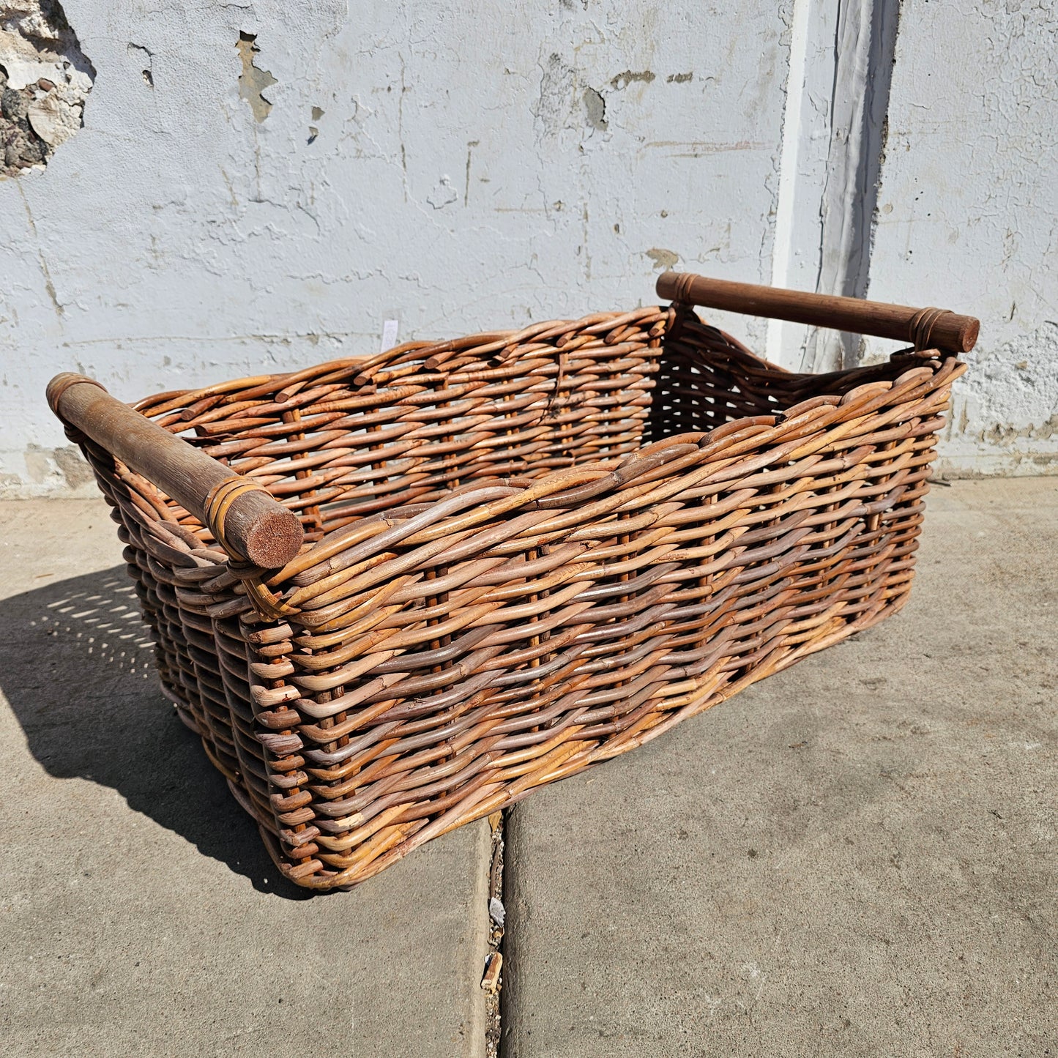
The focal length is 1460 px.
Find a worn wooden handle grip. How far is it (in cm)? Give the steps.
Location: (825, 310)
Opposite edges: (657, 282), (974, 335)
Size in the image = √((974 - 657)² + (335 - 282)²) = 321 px
Actual size ≈ 28.0 cm
Depth = focal length · actual size / size in the image = 1460 · 28.0 / 321 = 127.4 cm
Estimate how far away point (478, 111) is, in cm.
150.8
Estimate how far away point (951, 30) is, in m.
1.453
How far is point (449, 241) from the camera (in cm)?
155.6
